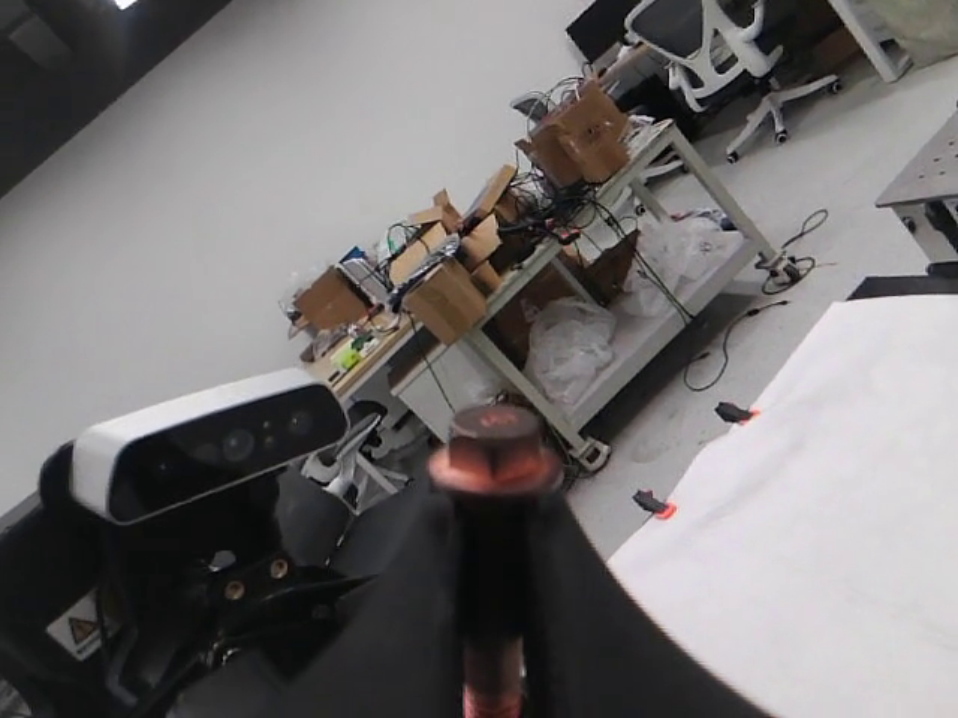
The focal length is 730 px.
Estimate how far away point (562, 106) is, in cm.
246.7
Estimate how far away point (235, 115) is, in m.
3.727
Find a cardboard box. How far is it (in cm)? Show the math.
Pixel: (446, 302)
Endpoints: (425, 278), (472, 325)
Span in the image = √((472 − 425)² + (325 − 278)²) = 66 px
Real span ≈ 22.3 cm
Distance from the camera = focal length × real span ÷ span in the image = 730 × 22.3 ÷ 66 = 246.7 cm
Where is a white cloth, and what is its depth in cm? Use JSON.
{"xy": [800, 572], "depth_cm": 52.7}
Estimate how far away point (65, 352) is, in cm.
360.4
